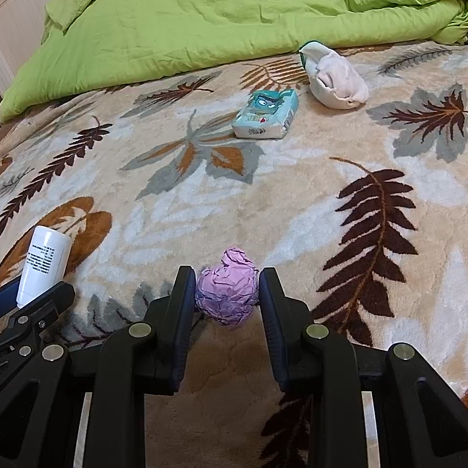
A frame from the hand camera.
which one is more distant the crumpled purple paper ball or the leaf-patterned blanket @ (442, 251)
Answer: The leaf-patterned blanket
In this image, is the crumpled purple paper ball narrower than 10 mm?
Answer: No
